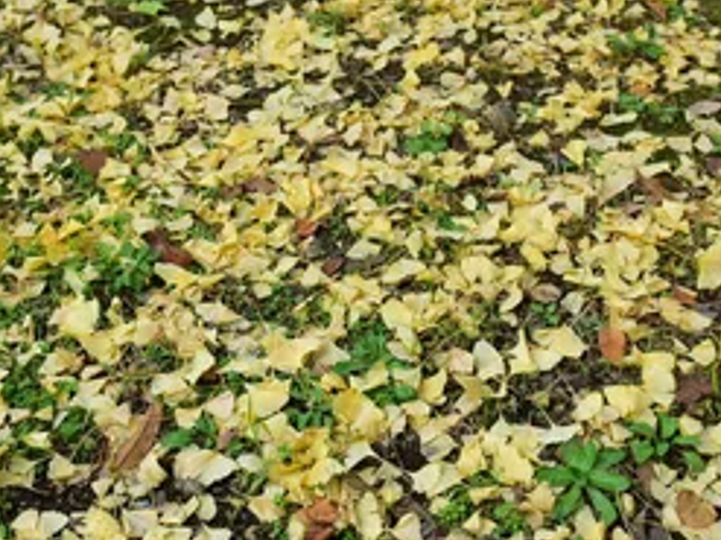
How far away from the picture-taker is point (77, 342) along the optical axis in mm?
2780

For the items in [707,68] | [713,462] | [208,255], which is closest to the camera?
[713,462]

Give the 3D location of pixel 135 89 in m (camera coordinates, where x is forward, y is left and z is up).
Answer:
(3.55, 0.76, 0.62)

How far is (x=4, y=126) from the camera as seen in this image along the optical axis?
134 inches

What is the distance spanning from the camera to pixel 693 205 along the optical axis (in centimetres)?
304

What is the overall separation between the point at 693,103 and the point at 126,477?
2.14 meters

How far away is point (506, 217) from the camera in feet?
9.99

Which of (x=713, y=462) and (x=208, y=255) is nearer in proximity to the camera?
(x=713, y=462)

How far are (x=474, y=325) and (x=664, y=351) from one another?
0.49m

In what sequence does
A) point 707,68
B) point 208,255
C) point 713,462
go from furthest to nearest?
point 707,68 → point 208,255 → point 713,462

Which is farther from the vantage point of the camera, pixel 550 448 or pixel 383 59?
pixel 383 59

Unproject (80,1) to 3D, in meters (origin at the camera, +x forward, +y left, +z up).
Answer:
(3.98, 1.07, 1.03)

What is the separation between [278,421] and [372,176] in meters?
0.95

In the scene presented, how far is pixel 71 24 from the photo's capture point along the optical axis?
3.86 metres

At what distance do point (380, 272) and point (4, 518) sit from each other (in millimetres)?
1128

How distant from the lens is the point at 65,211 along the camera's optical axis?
3.13m

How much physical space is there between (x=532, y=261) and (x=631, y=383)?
0.47 metres

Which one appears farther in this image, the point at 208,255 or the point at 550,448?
the point at 208,255

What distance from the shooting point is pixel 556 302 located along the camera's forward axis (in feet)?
9.24

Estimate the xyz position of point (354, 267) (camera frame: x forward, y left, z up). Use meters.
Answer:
(2.94, 0.01, 0.01)

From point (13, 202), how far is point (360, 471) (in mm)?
1429

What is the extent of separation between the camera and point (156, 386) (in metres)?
2.65

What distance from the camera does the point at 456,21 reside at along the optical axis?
3.79 meters
